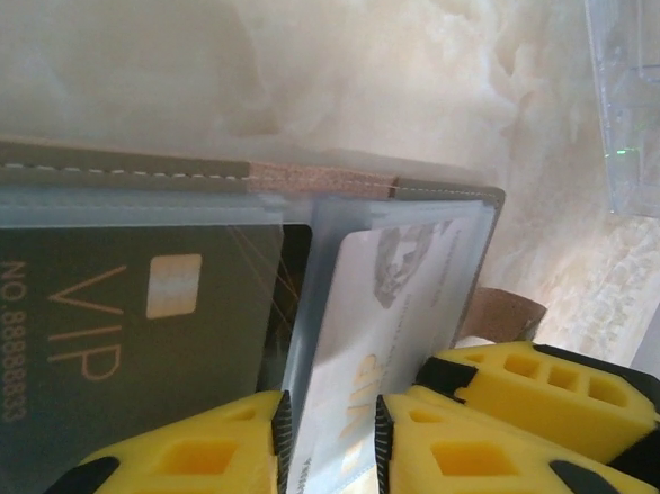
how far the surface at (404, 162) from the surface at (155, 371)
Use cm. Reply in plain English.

Straight-line distance, the surface at (404, 162) to the surface at (155, 371): 7.6 cm.

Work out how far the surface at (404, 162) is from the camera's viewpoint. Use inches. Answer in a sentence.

From the lens, the surface at (404, 162) is about 4.5 in away.

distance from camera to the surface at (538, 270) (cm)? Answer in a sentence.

In this image, the depth of the surface at (538, 270) is roughly 21.0 cm.

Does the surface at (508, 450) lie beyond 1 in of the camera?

yes

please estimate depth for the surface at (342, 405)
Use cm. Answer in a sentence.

The depth of the surface at (342, 405) is 11.6 cm.

